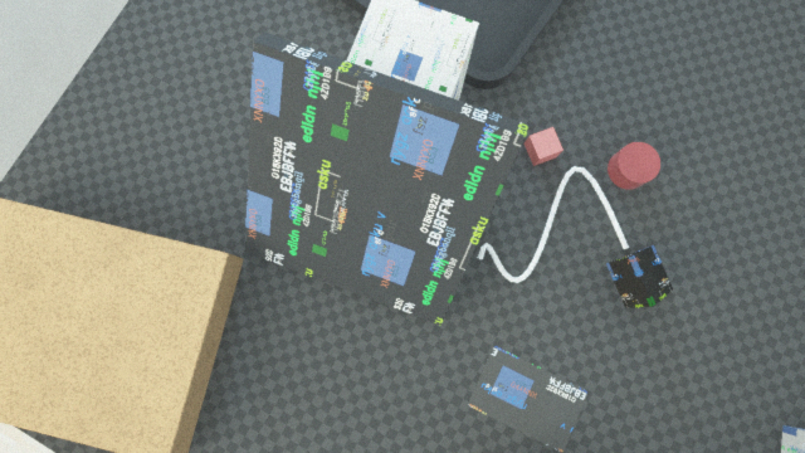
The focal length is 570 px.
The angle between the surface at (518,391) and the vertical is 90°.
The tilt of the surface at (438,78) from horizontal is 0°.
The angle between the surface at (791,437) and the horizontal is 90°.
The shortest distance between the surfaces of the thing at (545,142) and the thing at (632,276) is 102 mm.
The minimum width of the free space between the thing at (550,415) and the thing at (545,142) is 161 mm.
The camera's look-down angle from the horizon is 81°.
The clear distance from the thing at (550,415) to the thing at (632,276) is 77 mm.
